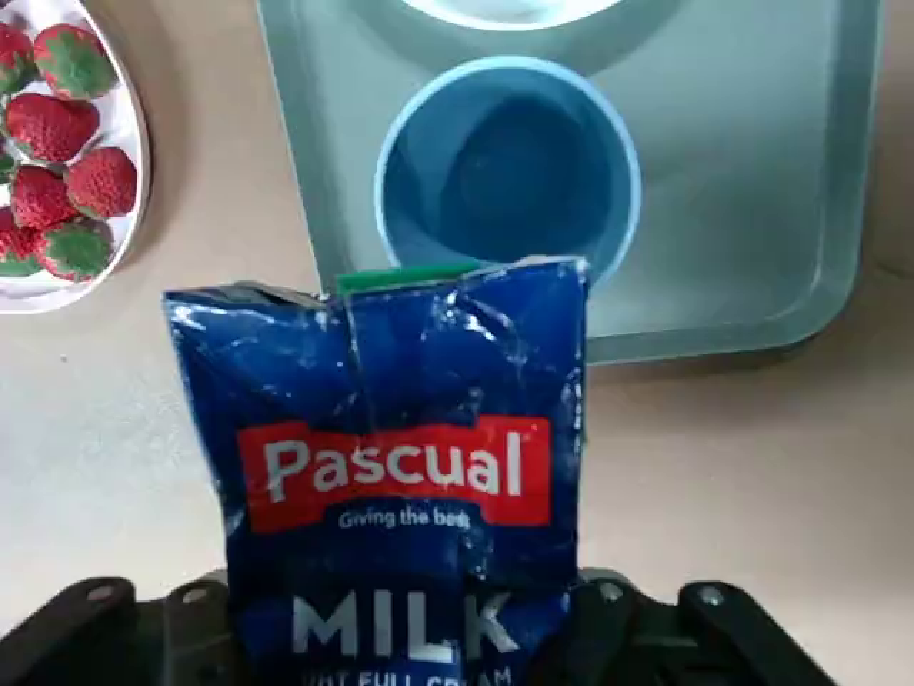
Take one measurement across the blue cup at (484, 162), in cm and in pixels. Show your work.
Actual span ≈ 7.5 cm
Opposite edges: (380, 156), (639, 173)
Span in the image = sqrt((639 - 380)^2 + (173 - 156)^2) = 260 px
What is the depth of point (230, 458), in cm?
8.4
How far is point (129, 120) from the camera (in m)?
0.264
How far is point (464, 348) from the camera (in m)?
0.079
